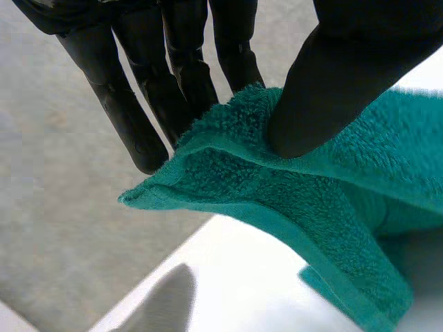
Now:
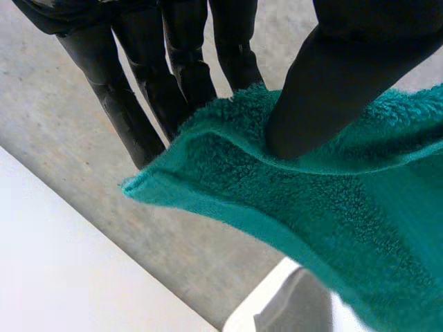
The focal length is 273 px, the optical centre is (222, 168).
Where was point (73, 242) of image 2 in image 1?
out of view
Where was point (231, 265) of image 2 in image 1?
[96, 270]
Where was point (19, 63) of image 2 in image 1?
out of view
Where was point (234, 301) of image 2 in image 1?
[95, 314]
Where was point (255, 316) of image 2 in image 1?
out of view
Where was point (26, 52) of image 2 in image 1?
out of view
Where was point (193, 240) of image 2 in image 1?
[48, 236]
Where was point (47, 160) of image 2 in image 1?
out of view
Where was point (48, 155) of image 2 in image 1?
out of view
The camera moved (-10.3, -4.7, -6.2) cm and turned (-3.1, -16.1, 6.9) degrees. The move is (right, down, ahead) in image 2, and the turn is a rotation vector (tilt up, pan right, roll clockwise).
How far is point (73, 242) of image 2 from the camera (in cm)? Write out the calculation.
Match in image 1: out of view, so can't triangulate
Depth ≈ 63.6 cm
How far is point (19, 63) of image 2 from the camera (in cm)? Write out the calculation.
Match in image 1: out of view, so can't triangulate
Depth ≈ 66.3 cm
